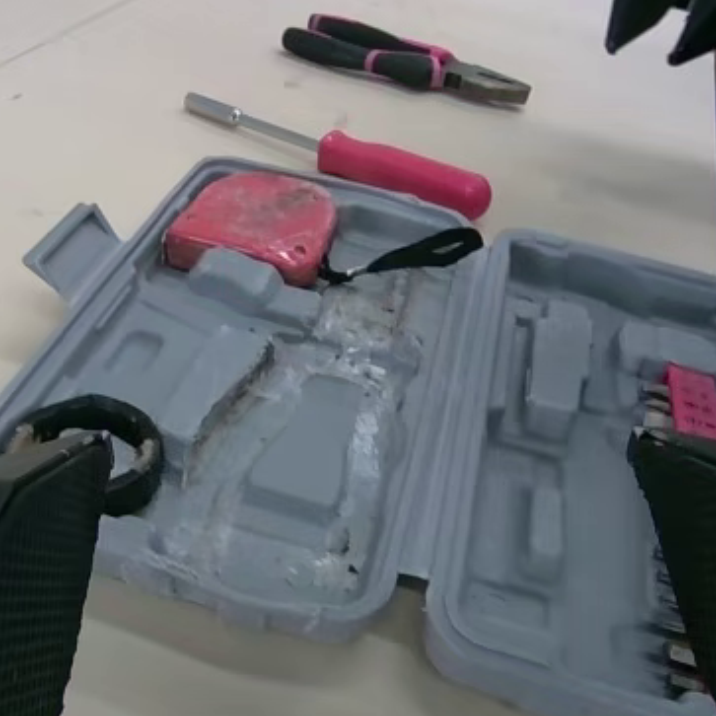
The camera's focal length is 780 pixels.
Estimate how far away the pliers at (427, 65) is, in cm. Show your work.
Physical size: about 15.8 cm
Endpoints: (286, 29), (529, 91)
Apparent size = sqrt((529 - 286)^2 + (91 - 29)^2) = 251 px
Depth = focal length * physical size / apparent size = 780 * 15.8 / 251 = 49.1 cm
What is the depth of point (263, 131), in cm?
40.2
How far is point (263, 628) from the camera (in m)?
0.187
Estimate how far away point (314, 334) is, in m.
0.273
